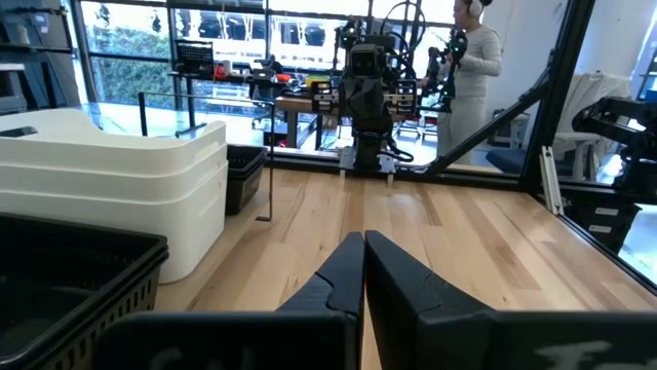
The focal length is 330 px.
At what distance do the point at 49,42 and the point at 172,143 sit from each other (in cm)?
449.2

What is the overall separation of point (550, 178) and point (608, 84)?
7.671ft

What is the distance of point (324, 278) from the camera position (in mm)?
73

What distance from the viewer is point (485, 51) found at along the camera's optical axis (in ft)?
6.781

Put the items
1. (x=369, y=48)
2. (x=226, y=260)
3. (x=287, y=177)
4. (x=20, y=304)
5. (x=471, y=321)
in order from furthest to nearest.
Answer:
1. (x=287, y=177)
2. (x=369, y=48)
3. (x=226, y=260)
4. (x=20, y=304)
5. (x=471, y=321)

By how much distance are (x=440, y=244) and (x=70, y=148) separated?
1.493ft

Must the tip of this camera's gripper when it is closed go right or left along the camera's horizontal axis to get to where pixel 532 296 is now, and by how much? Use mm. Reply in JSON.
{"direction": "right", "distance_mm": 232}

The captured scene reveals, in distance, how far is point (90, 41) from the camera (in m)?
3.688

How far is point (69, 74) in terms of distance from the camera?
3697 mm

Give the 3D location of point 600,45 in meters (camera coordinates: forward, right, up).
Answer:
(2.746, 2.241, 1.190)

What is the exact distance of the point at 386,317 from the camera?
7.7cm

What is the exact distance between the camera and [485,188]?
744mm

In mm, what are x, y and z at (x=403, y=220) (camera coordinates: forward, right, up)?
(566, 123, -54)

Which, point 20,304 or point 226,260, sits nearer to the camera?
point 20,304

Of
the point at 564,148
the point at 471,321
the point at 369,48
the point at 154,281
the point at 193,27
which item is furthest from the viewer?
the point at 193,27

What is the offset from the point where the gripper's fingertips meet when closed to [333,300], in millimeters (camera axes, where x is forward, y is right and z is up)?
(-48, -10, -2)

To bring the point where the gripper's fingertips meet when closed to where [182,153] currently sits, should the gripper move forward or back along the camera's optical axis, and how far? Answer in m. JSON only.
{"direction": "forward", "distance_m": 0.155}

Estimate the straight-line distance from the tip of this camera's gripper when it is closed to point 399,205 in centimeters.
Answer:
53.0

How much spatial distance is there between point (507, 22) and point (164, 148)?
3877mm

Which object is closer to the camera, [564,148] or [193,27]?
[564,148]

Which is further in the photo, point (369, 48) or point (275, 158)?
point (275, 158)

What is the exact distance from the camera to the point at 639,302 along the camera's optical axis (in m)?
0.402

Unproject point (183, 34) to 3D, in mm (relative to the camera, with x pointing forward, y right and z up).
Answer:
(3589, -1616, 1674)

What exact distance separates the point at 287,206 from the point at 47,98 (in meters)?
4.305

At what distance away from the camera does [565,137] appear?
84.39 inches

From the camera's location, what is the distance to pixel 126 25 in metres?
3.614

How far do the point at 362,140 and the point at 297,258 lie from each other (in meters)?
0.385
